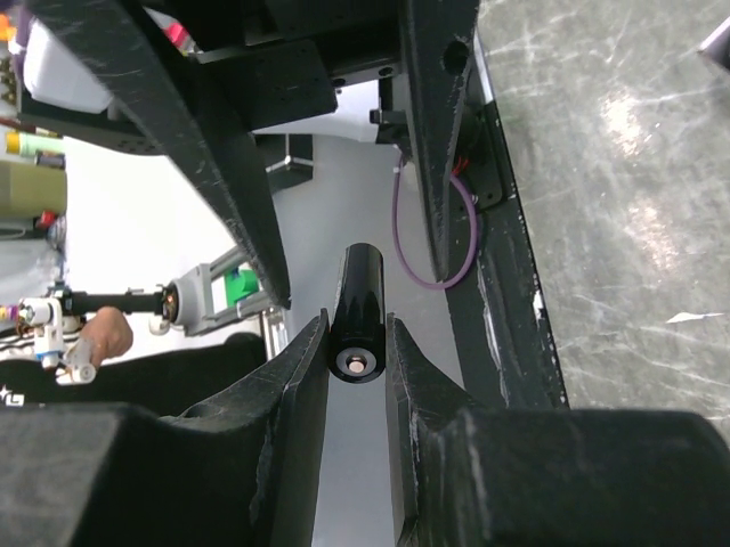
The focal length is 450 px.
Prompt: Could you estimate how far point 562,267 is from the camera? Tell me briefly.
Response: Relative to the camera, point 562,267 sits at a depth of 44.4 cm.

Prompt: Depth of the slim black hair clipper at 362,305 from the viewer? Tell me briefly.
Response: The camera is separated from the slim black hair clipper at 362,305 by 14.6 cm.

Prompt: From this vantage point, how far off is point 250,105? Tell me briefly.
Response: Point 250,105 has a depth from the camera of 17.2 cm.

Prompt: Is point 366,496 less than 150 cm from the camera?
Response: yes

Prompt: i need the depth for point 293,107
Tell me briefly.
Response: The camera sees point 293,107 at a depth of 18.0 cm.

Prompt: distance camera point 113,470
Tell me briefly.
Response: From where the picture was taken, point 113,470 is about 3.2 cm away.

Prompt: What depth does the camera see point 341,277 at? Tell me briefly.
Response: From where the picture was taken, point 341,277 is about 16.8 cm away.

